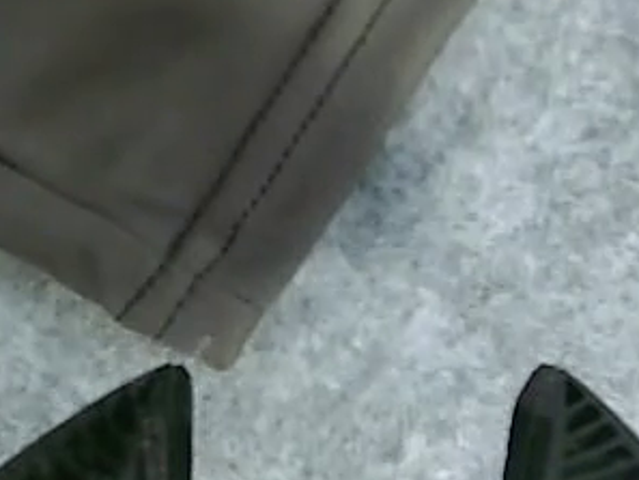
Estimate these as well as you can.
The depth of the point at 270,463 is 0.16 metres.
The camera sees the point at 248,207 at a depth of 0.15 metres.
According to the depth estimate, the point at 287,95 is 0.15 metres from the camera.
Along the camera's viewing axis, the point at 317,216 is 0.15 metres out.
